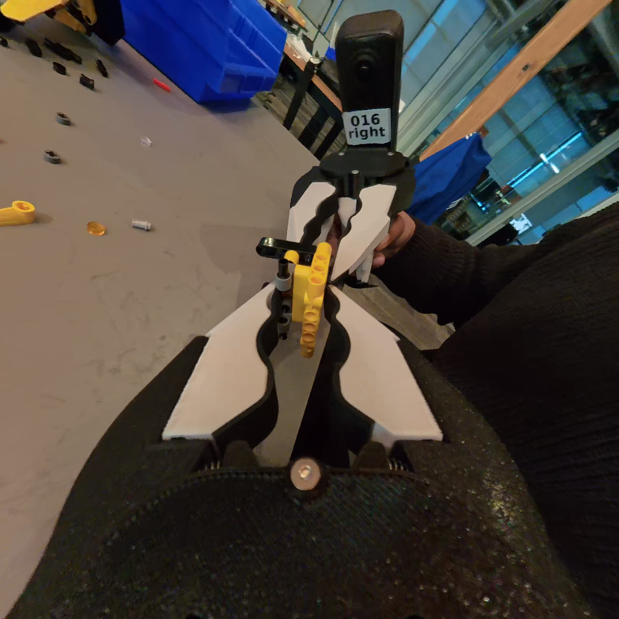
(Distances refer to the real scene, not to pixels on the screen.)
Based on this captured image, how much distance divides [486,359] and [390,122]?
8.33 inches

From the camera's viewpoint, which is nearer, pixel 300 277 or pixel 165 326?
pixel 300 277

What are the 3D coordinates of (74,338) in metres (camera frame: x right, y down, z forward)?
(-0.106, 0.013, 0.117)

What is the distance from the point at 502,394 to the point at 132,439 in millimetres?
232

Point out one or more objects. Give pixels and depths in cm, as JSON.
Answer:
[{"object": "orange stud", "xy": [95, 228], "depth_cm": 15.0}, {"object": "grey pin", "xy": [141, 224], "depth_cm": 16.7}, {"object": "grey table", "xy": [101, 318], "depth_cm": 12.8}, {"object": "blue bin", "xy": [207, 50], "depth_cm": 27.8}]

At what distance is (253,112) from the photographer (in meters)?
0.424

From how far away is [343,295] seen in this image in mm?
120

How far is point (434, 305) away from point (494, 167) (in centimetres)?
606.6

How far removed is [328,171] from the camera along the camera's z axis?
21.7cm

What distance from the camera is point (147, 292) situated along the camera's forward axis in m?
0.150

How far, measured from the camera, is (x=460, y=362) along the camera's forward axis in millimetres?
239

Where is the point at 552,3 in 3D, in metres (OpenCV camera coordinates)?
(2.585, -3.266, 2.768)

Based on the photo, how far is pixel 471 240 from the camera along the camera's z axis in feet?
12.414

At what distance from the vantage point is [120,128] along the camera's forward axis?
0.212 metres

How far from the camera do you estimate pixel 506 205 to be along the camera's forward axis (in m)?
4.544

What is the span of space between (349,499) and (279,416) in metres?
0.117

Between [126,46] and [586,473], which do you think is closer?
[586,473]
